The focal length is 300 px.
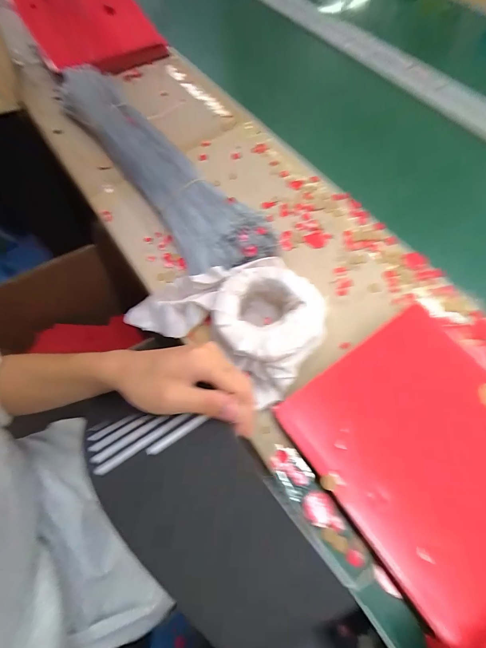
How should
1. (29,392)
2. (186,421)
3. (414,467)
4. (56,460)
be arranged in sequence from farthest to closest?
1. (56,460)
2. (414,467)
3. (29,392)
4. (186,421)

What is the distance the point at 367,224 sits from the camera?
0.46 metres

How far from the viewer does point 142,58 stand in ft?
2.34

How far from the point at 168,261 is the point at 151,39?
0.61 meters

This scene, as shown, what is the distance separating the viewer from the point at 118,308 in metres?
0.90

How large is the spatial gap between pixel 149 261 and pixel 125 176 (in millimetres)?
182

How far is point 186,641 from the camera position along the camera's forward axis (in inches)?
36.98

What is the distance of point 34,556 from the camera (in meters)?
0.32

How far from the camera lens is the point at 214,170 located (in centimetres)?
52.0

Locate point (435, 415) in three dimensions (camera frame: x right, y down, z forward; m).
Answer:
(0.222, 0.105, 0.346)

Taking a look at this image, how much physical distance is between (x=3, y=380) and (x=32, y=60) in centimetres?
74.9

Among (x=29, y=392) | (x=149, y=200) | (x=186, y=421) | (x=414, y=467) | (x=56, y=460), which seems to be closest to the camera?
(x=186, y=421)

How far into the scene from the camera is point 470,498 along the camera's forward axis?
0.32 metres

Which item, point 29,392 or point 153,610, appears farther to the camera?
point 153,610

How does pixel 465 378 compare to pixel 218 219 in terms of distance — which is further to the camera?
pixel 218 219

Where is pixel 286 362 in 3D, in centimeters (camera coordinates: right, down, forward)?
(4.7, 4.1, 32.5)

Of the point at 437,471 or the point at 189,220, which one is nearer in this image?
the point at 437,471

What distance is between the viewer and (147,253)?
0.45 meters

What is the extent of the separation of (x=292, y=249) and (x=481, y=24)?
0.89m

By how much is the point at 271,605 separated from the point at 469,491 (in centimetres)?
23.5

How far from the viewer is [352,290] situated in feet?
1.35

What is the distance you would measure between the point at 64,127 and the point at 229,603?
2.553ft

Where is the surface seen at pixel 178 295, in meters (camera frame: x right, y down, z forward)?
(-0.085, -0.037, 0.392)
